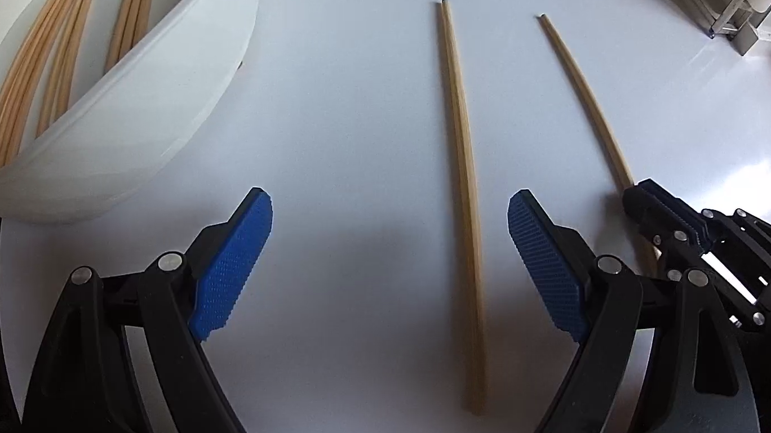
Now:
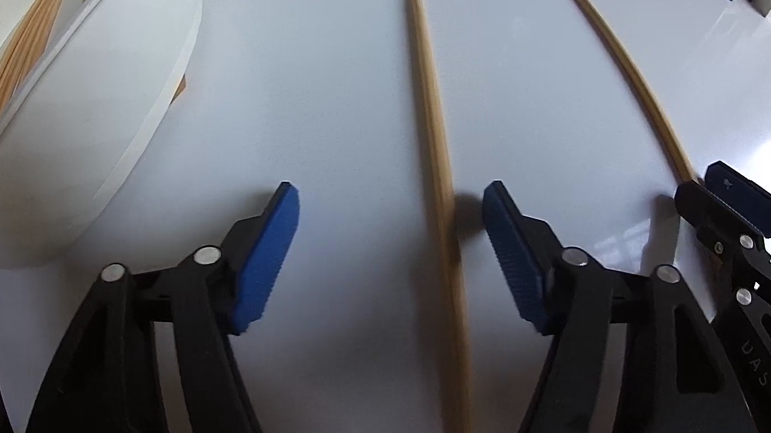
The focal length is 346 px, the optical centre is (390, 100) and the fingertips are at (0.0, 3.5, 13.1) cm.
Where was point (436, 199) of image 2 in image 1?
[462, 200]
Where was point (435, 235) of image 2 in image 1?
[460, 233]
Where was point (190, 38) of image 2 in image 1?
[243, 47]
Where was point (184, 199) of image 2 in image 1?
[211, 189]
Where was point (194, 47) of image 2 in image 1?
[245, 52]
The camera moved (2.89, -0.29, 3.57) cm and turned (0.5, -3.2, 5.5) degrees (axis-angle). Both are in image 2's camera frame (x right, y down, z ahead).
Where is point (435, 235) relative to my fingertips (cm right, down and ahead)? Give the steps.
Match in image 1: (460, 233)
Lens distortion: small
Corrected for the turn = (460, 233) rotated by (-0.5, 3.2, -5.5) degrees = (493, 230)
Parallax in x = 493 − 435 = 58 px
Pixels from centre = 493 − 390 = 103 px
Depth = (focal length × move right − pixels from centre × move ahead) / parallax = (346 × 2.89 − 103 × 3.57) / 58 = (999.94 − 367.71) / 58 = 632.23 / 58 = 10.9 cm
Right of the camera ≈ 1.5 cm
Down from the camera ≈ 4.5 cm
Offset = (right, down, depth) − fingertips = (1.5, 4.5, 10.9) − (0.0, 3.5, 13.1) = (1.5, 1.0, -2.2) cm
Would closing now pinch that exact spot? yes
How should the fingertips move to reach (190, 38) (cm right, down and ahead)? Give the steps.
Match in image 1: (243, 47)
Lens distortion: too large to triangulate
Depth by eye ≈ 14.8 cm
Right of the camera ≈ -9.8 cm
Down from the camera ≈ -3.1 cm
Offset = (right, down, depth) − fingertips = (-9.8, -3.1, 14.8) − (0.0, 3.5, 13.1) = (-9.8, -6.6, 1.7) cm
Would closing now pinch that exact spot? no
